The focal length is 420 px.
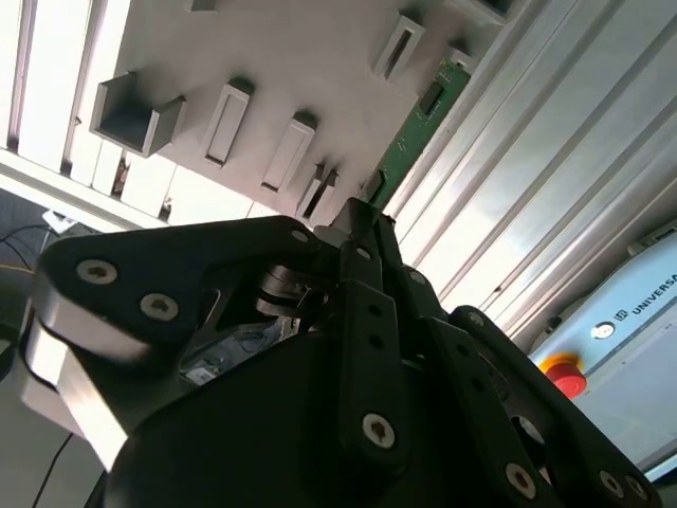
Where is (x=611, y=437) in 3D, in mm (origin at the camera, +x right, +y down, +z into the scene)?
(271, 184, 408)

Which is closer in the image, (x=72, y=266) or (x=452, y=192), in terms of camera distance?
(x=72, y=266)

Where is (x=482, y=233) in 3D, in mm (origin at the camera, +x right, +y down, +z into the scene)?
(117, -14, 334)

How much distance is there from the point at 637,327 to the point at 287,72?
0.328 metres

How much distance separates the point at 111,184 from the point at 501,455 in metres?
0.341

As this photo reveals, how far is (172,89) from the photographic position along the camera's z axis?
0.281 m

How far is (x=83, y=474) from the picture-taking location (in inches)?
61.65

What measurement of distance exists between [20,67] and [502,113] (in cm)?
33.2

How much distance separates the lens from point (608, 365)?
35.3cm

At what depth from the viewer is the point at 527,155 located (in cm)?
29.9

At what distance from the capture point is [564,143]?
0.293 m

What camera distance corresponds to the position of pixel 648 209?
31.5 cm

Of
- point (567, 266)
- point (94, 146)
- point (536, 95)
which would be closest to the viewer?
point (536, 95)

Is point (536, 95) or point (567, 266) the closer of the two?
point (536, 95)

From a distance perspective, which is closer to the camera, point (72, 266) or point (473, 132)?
point (72, 266)

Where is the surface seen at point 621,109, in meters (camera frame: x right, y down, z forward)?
(0.192, -0.095, 0.280)

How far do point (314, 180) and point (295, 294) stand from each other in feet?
0.598

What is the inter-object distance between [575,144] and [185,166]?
282 mm

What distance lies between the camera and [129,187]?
328 mm

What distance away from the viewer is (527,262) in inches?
13.65

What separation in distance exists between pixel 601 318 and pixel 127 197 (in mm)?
386

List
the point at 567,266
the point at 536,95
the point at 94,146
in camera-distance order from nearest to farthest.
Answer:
the point at 536,95, the point at 94,146, the point at 567,266

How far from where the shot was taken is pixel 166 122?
0.891 feet
